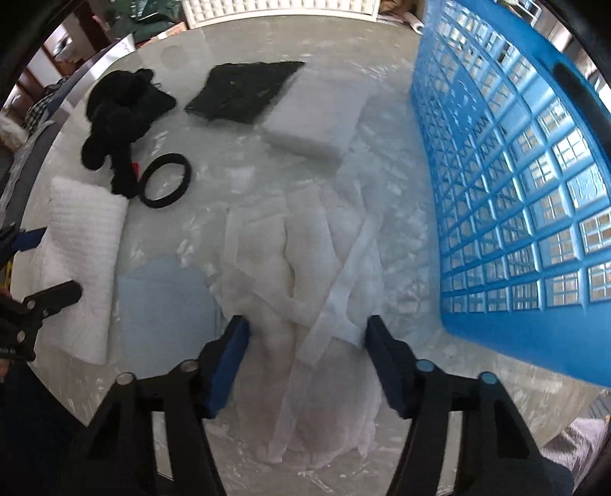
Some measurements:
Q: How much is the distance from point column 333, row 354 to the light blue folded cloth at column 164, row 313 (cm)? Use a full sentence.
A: The vector from point column 333, row 354 to the light blue folded cloth at column 164, row 313 has a length of 10.4 centimeters.
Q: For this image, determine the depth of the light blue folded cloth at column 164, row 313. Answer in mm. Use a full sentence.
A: Relative to the camera, the light blue folded cloth at column 164, row 313 sits at a depth of 124 millimeters.
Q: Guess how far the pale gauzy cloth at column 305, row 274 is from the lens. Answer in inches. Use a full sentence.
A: The pale gauzy cloth at column 305, row 274 has a depth from the camera of 4.5 inches.
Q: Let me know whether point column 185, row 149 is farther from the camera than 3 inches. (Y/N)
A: Y
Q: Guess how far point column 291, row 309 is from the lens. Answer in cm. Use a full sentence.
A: From the viewpoint of this photo, point column 291, row 309 is 11.1 centimeters away.
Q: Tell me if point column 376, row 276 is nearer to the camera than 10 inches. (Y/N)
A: Y
